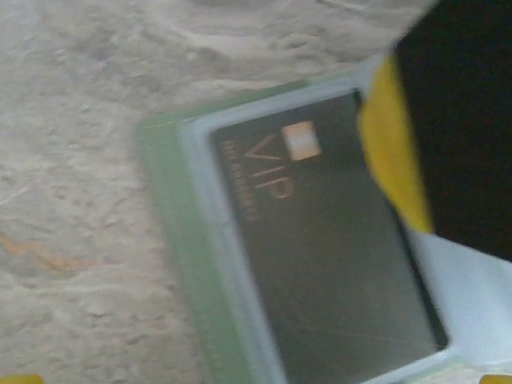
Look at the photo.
The camera sees the dark card at [351, 314] at a depth of one hundred twenty-nine millimetres.
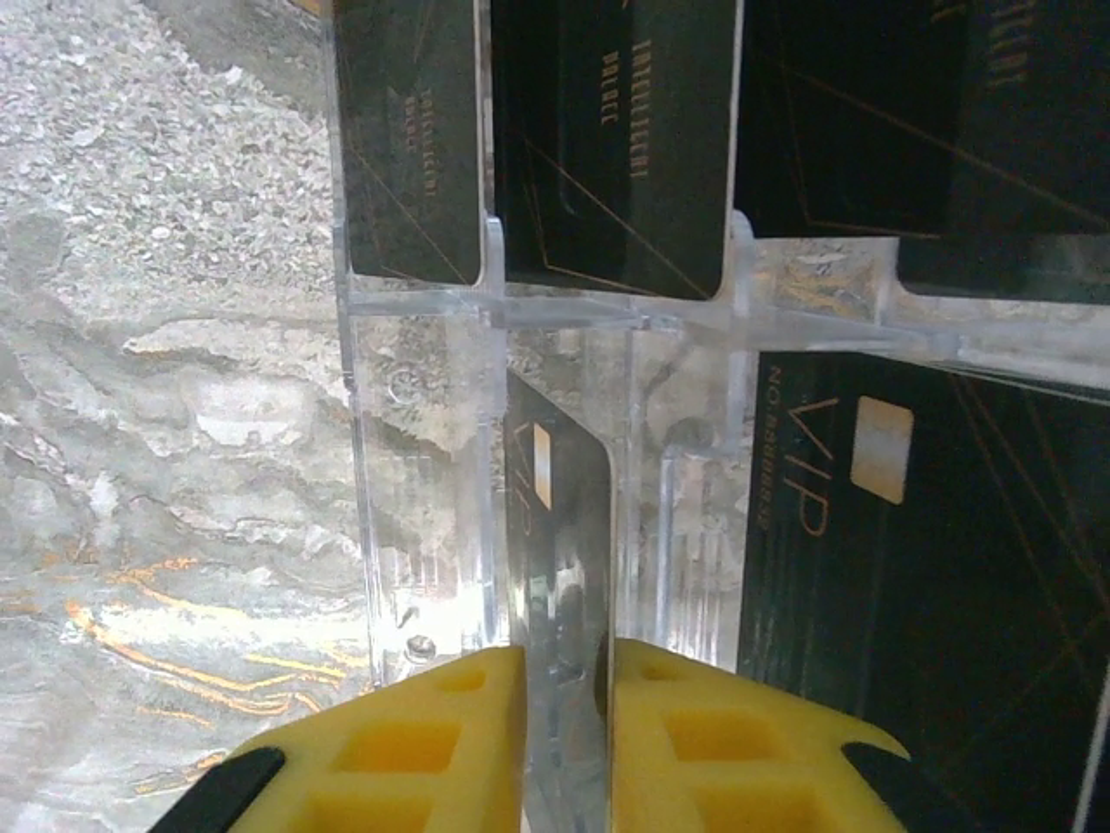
The camera sees the dark credit card at [403, 52] at a depth of one hundred two millimetres.
